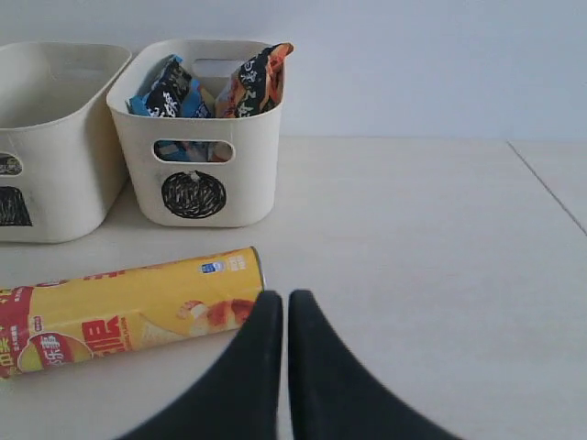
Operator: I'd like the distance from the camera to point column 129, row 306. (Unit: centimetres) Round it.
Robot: Roughly 35 cm
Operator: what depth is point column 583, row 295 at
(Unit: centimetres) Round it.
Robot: Roughly 45 cm
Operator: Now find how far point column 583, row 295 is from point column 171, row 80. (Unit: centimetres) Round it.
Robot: Roughly 51 cm
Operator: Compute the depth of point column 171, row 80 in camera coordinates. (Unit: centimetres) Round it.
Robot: Roughly 56 cm
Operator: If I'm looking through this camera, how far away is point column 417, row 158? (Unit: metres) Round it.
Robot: Roughly 0.65 m
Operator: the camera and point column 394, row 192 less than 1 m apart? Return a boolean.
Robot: True
